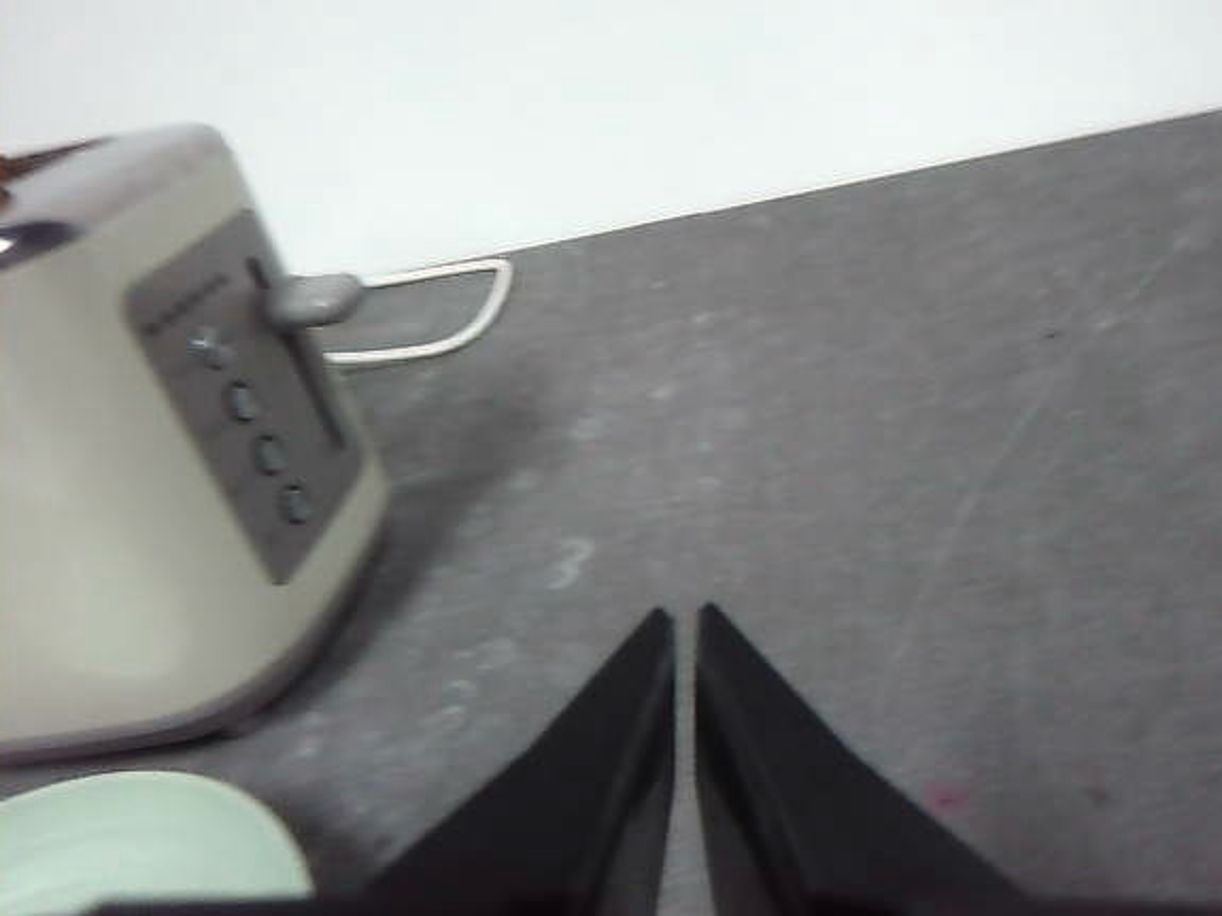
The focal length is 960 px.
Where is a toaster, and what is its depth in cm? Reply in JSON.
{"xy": [188, 494], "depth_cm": 29.5}
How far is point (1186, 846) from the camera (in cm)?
22.6
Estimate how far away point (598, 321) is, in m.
0.585
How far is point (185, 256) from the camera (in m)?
0.301
